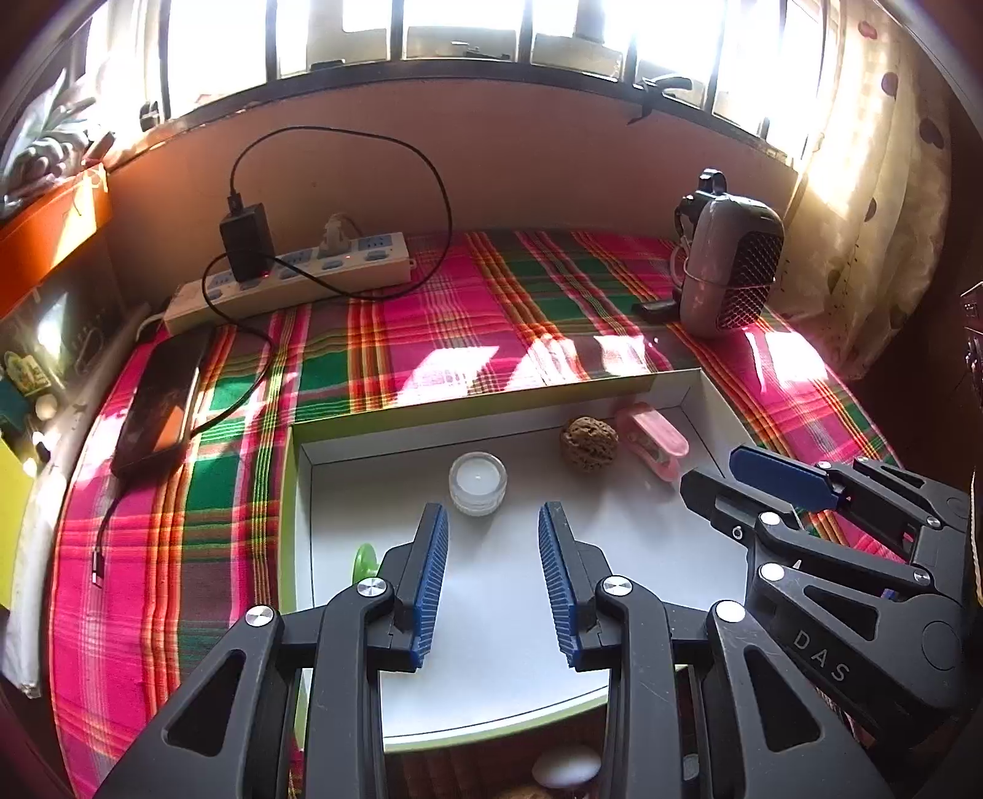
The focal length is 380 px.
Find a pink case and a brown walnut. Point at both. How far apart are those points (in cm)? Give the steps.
Pink case: pixel (653, 438), depth ≈ 18.8 cm
Brown walnut: pixel (588, 444), depth ≈ 18.3 cm
Offset across the image ≈ 3.8 cm
Depth offset = 18.8 - 18.3 = 0.5 cm
Distance = √(offset across the image² + depth offset²) = √(3.8² + 0.5²) = 3.8 cm
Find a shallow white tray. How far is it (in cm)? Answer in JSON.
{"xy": [719, 406], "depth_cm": 20.0}
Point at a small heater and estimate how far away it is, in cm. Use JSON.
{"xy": [732, 271], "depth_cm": 23.9}
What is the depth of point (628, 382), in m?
0.204
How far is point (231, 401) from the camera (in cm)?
22.1
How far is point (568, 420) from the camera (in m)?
0.213
